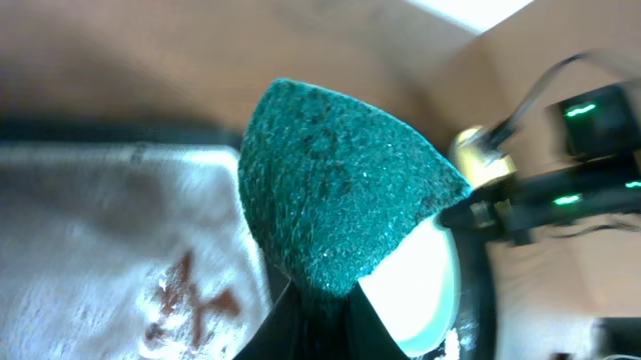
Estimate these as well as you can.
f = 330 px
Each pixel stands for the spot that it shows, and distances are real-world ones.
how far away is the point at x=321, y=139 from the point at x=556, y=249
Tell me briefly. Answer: approx 85.3 centimeters
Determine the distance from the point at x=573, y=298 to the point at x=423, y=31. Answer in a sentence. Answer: It comes to 66.0 centimeters.
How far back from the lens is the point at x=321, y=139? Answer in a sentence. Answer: The camera is 8.8 centimeters from the point at x=321, y=139.
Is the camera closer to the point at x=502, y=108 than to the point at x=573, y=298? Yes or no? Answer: No
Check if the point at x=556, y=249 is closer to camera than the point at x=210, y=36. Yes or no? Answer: No
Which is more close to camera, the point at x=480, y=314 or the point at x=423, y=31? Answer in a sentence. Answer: The point at x=480, y=314 is nearer.
